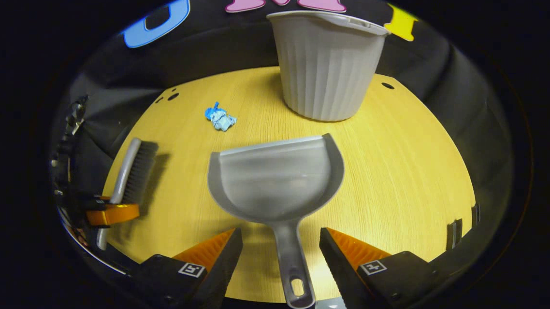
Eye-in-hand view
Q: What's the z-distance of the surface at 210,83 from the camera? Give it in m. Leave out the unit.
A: 0.465
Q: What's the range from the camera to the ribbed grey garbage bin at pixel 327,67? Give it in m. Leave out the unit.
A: 0.182
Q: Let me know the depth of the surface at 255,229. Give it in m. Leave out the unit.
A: 0.180
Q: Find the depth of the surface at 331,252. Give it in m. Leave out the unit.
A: 0.093
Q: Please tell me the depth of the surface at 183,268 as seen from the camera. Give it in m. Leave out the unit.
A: 0.054
